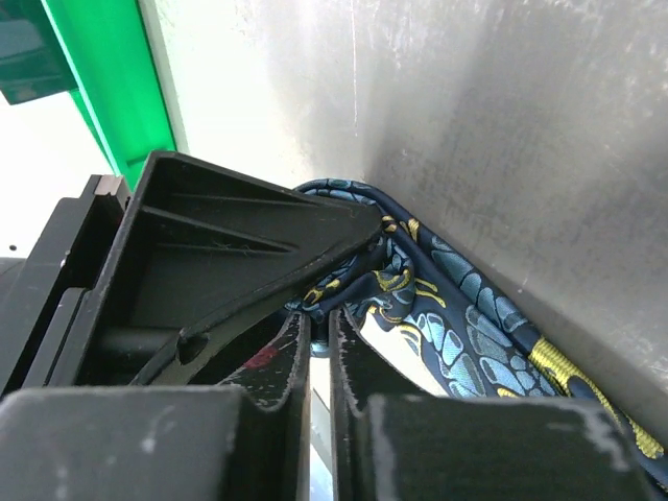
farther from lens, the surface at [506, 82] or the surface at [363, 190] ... The surface at [363, 190]
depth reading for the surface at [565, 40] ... 7.9cm
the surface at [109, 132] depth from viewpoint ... 34.7cm
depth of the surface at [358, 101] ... 14.0cm
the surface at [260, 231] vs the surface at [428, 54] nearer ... The surface at [428, 54]
